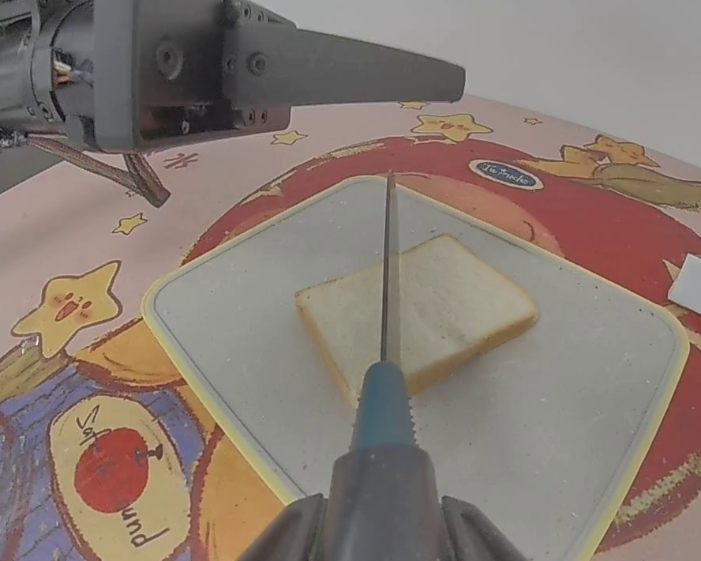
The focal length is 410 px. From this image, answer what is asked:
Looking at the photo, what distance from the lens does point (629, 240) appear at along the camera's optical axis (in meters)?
0.24

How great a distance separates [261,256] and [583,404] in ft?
0.65

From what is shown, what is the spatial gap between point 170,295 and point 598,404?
0.769 ft

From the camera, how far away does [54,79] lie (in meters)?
0.11

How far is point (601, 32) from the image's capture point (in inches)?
12.84

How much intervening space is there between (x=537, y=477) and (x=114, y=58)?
18.8 cm

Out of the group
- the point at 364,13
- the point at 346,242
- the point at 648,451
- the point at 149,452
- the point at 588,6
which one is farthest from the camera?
the point at 364,13

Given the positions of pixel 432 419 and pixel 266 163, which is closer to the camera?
pixel 432 419

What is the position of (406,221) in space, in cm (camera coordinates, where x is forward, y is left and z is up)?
(26.8, -3.6, 3.9)

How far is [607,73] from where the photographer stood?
0.34 meters

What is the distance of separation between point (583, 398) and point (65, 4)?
26.7cm

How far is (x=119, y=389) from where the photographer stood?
0.623 feet

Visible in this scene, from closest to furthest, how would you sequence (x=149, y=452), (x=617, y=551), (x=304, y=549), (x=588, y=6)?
(x=304, y=549)
(x=617, y=551)
(x=149, y=452)
(x=588, y=6)

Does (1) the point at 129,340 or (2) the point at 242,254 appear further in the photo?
(2) the point at 242,254

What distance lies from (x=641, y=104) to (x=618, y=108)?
25 mm

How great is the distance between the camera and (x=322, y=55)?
0.369ft

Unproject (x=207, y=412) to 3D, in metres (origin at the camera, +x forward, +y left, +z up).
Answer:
(0.176, 0.065, -0.059)

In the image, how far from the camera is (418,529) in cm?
5.9

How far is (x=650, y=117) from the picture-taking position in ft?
1.09

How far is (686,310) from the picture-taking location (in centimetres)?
18.7

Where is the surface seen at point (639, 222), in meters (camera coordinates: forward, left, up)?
(0.253, -0.208, 0.044)

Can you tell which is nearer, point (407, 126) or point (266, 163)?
point (266, 163)

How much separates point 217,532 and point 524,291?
185mm
